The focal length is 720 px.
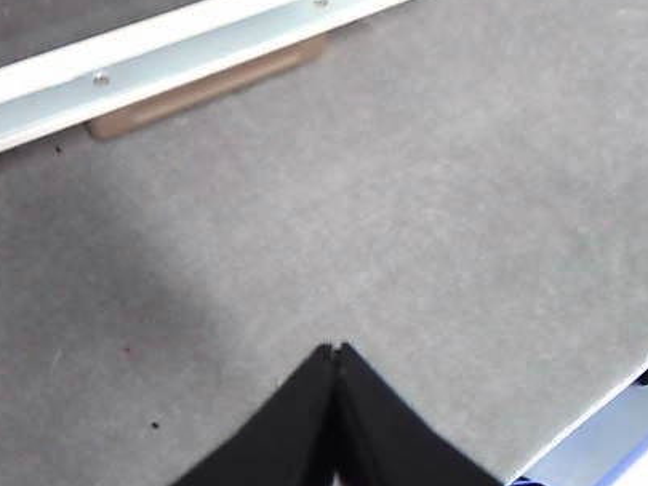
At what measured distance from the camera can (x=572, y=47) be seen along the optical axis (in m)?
0.454

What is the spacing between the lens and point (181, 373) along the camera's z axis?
331 millimetres

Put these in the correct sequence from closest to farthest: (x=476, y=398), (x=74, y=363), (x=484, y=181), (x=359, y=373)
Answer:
(x=359, y=373)
(x=74, y=363)
(x=476, y=398)
(x=484, y=181)

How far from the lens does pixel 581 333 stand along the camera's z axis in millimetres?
373

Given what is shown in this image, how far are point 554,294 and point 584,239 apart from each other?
0.041 meters

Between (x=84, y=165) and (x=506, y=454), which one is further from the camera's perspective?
(x=84, y=165)

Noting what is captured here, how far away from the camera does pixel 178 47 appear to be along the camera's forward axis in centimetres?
34.9

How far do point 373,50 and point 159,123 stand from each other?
0.443ft

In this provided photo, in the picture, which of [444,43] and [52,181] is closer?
[52,181]

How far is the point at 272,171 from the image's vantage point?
382 millimetres

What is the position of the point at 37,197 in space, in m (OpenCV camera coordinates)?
(-0.139, -0.022, 0.354)

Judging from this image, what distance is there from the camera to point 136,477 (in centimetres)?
31.0

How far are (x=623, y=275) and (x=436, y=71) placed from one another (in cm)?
15.7

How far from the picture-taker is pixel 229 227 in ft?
1.196

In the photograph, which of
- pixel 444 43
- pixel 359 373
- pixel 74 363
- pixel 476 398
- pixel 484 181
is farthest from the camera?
pixel 444 43

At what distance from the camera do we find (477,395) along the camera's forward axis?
0.350m

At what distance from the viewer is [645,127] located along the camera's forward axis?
436 mm

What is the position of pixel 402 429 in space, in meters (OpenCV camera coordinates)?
(0.010, 0.025, 0.097)

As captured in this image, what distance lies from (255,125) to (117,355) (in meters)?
0.142

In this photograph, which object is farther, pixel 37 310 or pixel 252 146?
pixel 252 146

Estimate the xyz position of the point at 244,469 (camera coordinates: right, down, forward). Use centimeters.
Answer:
(-1.0, 2.7, 8.8)

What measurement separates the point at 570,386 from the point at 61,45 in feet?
1.047

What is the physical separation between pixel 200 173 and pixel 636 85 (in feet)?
0.903
